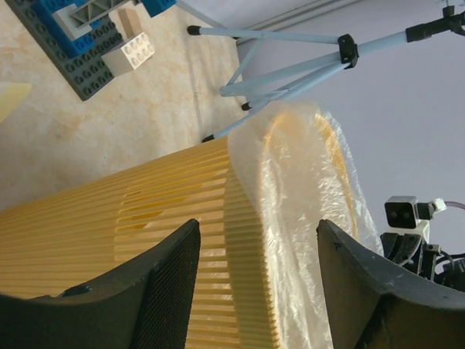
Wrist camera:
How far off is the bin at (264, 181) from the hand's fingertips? 31 mm
